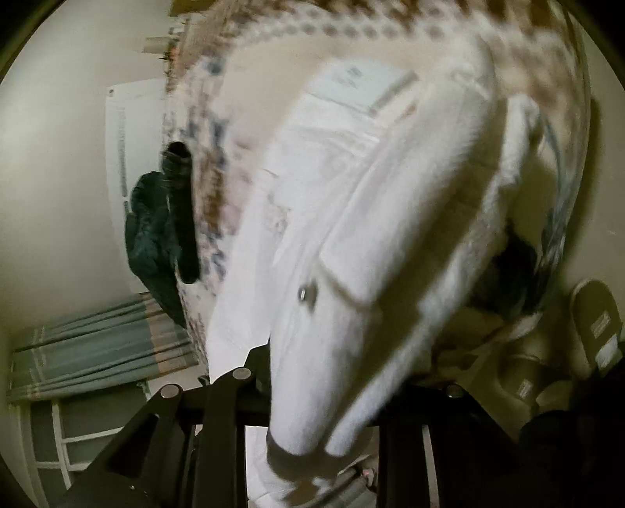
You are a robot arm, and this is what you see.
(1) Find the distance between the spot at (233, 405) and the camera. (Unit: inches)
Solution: 2.4 in.
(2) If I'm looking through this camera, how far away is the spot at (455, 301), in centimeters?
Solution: 5.9 cm.
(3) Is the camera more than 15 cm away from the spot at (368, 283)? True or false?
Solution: False.
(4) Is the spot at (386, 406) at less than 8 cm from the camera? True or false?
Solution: True.
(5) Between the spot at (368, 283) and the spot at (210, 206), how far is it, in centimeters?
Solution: 41.7 cm.
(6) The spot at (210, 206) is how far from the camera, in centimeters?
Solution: 41.1 cm.
